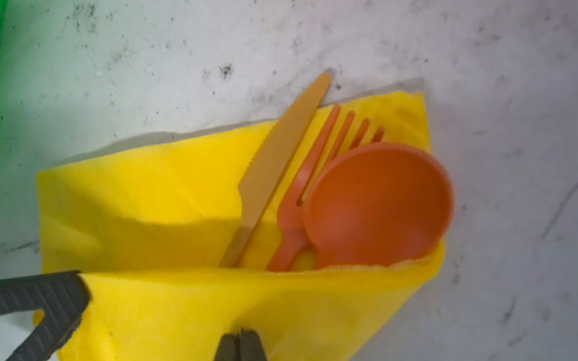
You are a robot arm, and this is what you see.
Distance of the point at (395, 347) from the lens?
0.110 metres from the camera.
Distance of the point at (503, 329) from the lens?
0.103 metres from the camera.
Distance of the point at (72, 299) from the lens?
0.102 metres from the camera.
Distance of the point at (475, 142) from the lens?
0.106 metres from the camera.
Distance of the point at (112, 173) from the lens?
0.132 metres from the camera.
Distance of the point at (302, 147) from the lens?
0.115 metres from the camera.
